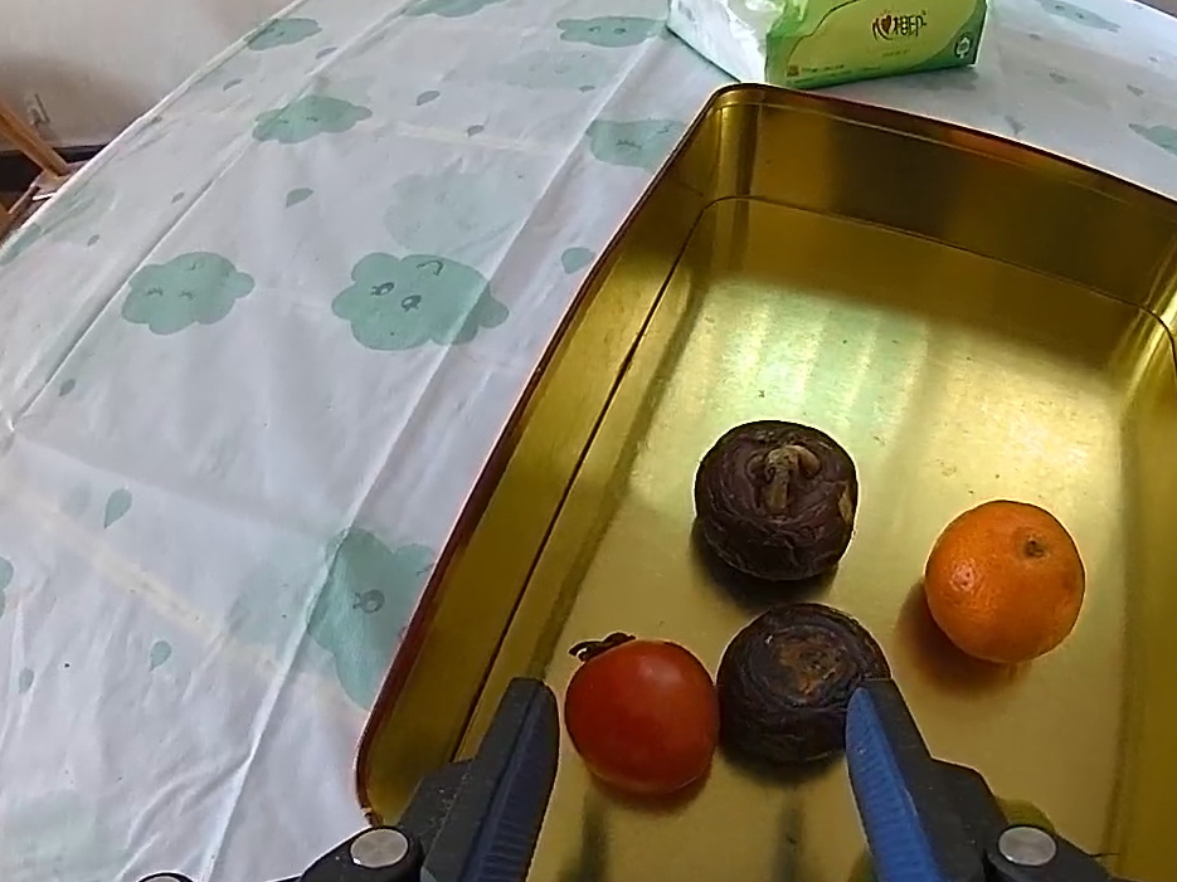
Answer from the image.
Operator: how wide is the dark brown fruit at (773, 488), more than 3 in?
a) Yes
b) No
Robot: b) No
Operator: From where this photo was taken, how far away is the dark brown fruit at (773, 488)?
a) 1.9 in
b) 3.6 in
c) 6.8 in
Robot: c) 6.8 in
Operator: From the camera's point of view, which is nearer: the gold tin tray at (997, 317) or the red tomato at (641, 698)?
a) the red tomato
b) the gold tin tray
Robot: a) the red tomato
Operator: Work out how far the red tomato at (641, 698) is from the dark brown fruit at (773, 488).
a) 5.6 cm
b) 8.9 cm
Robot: a) 5.6 cm
